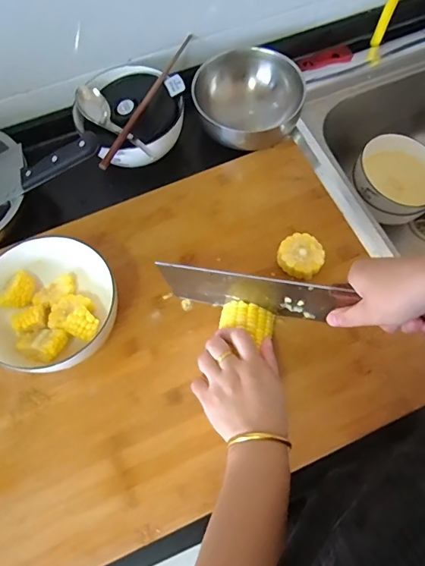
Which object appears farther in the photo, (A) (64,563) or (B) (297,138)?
(B) (297,138)

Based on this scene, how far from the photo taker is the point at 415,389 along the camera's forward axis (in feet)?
1.519

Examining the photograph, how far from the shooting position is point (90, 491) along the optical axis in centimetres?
44.0

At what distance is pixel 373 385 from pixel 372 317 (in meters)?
0.147

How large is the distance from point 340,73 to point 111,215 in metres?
0.427

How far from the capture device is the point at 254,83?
0.613 meters

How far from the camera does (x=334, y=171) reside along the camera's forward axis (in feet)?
1.963

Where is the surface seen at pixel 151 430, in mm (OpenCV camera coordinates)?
(-66, 160, 460)

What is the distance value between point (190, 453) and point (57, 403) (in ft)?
0.522

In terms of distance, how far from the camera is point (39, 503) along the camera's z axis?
43.8cm

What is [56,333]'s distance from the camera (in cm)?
45.9

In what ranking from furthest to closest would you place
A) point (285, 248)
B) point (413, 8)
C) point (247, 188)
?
point (413, 8)
point (247, 188)
point (285, 248)

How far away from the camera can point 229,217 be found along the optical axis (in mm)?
571

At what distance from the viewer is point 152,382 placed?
1.566 ft

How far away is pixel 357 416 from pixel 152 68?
52.0 centimetres

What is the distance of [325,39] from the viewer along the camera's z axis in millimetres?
707

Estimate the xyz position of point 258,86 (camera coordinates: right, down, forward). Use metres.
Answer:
(0.067, -0.286, 0.617)

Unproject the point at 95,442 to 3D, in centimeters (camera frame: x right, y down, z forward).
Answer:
(-12.6, 17.2, 45.8)

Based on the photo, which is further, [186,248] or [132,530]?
[186,248]

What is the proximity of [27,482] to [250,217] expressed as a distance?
0.404m

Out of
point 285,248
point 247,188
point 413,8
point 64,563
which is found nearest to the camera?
point 64,563

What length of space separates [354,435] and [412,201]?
1.520 ft

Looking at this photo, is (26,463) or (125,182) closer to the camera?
(26,463)
